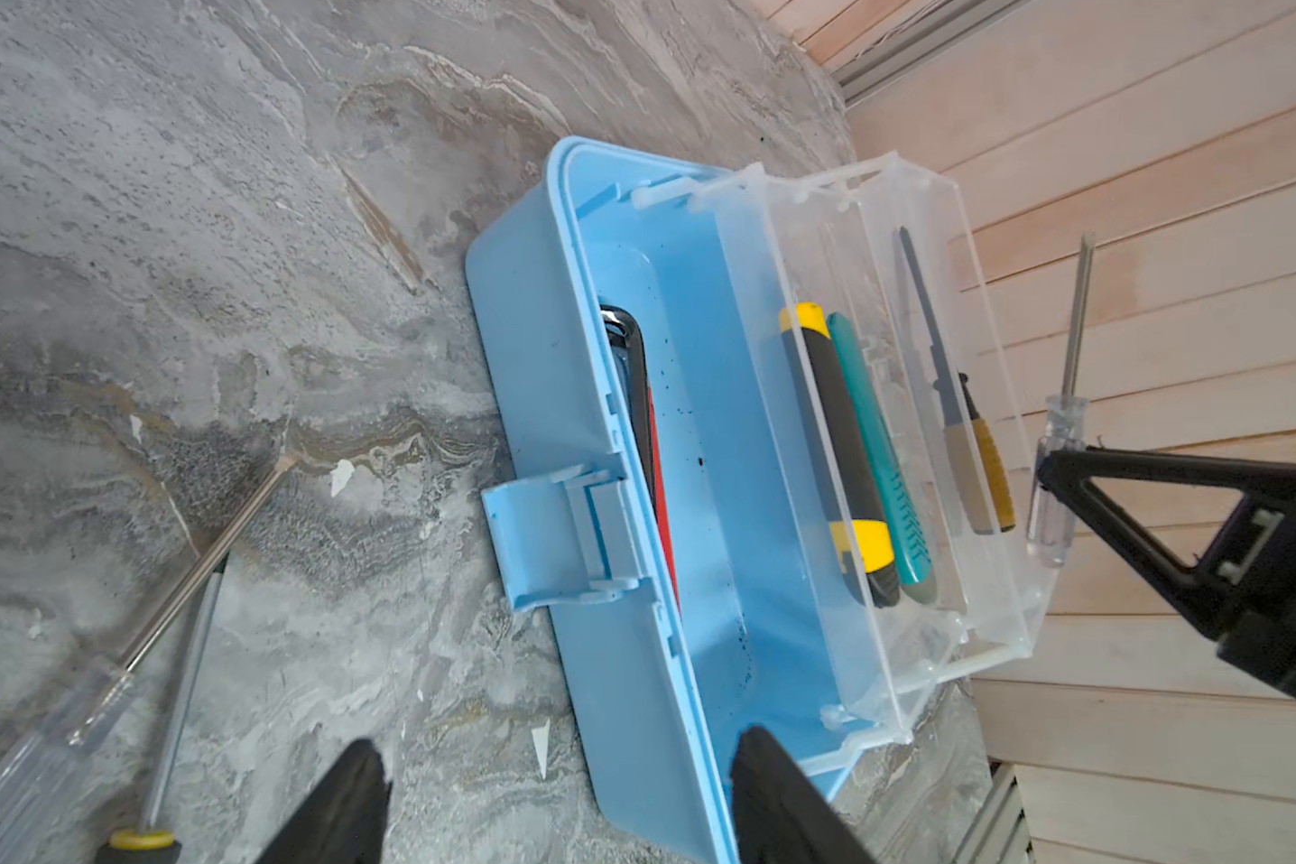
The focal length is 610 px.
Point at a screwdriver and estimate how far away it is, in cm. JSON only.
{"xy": [139, 856], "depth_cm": 14.9}
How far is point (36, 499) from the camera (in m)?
0.160
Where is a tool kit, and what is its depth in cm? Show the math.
Pixel: (759, 314)
Opposite edges: (665, 158), (843, 782)
Span in the image = sqrt((843 - 665)^2 + (782 - 158)^2) = 649 px
Real span ≈ 26.5 cm
Distance from the camera = focal length * real span / span in the image = 610 * 26.5 / 649 = 24.9 cm
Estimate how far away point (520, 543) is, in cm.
24.6
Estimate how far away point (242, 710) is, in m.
0.182
